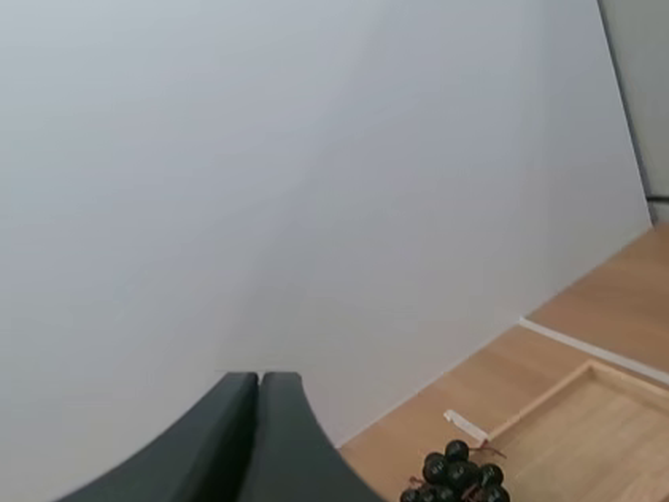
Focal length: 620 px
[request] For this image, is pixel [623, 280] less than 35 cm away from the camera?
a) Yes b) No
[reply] b)
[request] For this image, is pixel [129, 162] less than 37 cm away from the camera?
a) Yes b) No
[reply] b)
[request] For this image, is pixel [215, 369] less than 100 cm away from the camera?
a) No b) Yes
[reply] b)
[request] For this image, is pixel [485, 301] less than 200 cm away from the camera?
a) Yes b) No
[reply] a)
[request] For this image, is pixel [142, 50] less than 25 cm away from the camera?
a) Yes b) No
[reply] b)
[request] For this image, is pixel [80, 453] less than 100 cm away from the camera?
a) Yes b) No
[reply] a)
